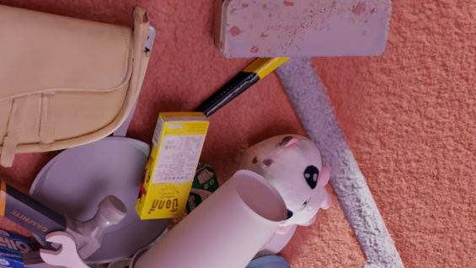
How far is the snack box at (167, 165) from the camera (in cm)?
97.3
